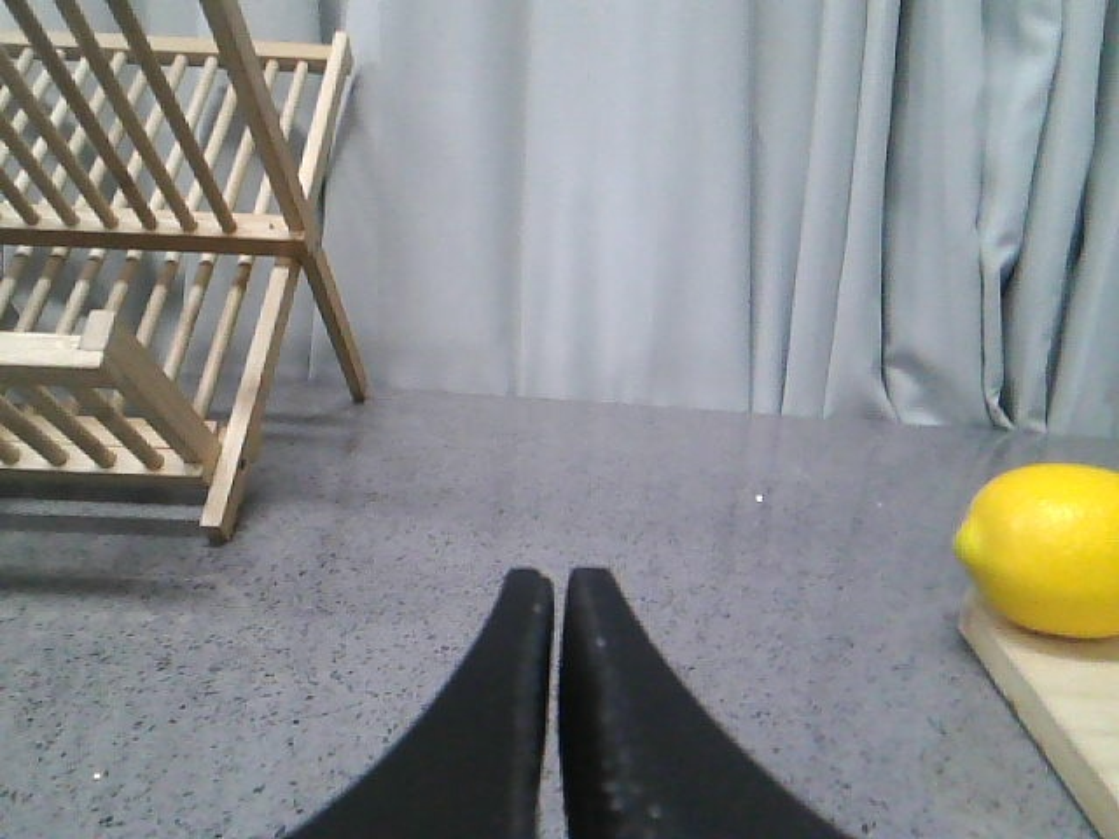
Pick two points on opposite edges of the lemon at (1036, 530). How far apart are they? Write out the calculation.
Actual size: about 6.2 cm
Edges: (1036, 465), (1036, 630)
Size in pixels = 630 - 465 = 165 px
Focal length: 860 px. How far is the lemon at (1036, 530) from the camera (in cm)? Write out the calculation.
Distance = focal length * actual size / size in pixels = 860 * 6.2 / 165 = 32.3 cm
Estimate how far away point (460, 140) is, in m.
0.684
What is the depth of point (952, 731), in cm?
30.6
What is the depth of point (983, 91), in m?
0.625
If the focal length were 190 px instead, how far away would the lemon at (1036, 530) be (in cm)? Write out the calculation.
Distance = focal length * actual size / size in pixels = 190 * 6.2 / 165 = 7.1 cm
